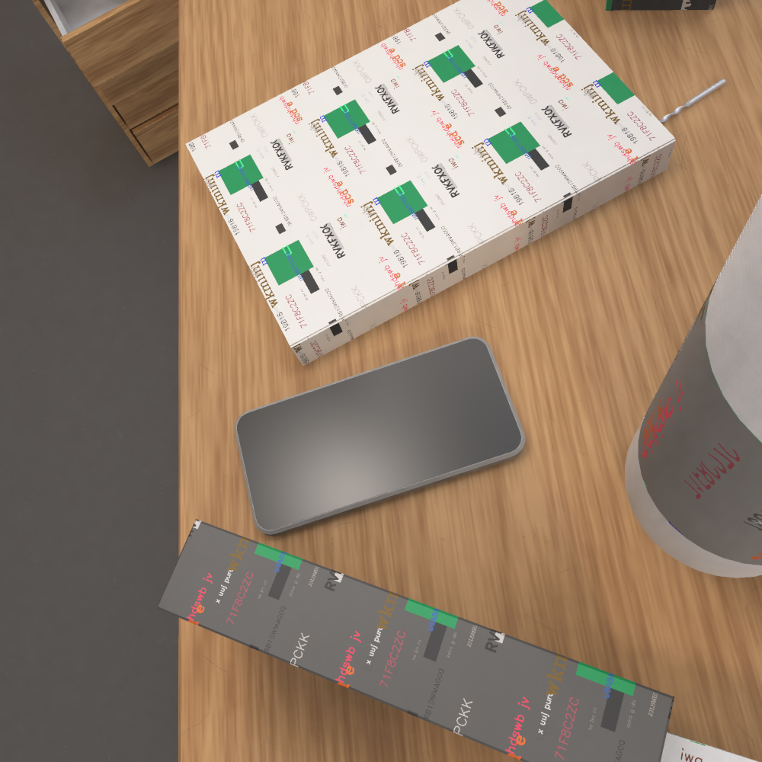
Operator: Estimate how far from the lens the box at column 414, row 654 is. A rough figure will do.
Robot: about 25 cm
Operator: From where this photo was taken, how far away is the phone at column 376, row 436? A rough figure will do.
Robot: about 37 cm
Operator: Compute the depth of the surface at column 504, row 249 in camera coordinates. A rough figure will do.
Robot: about 39 cm
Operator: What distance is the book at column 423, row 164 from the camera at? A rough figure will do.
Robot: about 40 cm
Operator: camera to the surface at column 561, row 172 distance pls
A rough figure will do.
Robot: about 39 cm
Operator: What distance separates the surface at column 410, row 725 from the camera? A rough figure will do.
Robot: about 32 cm
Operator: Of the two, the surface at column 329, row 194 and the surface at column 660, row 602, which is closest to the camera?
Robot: the surface at column 660, row 602
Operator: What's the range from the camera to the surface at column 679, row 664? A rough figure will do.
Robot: about 31 cm
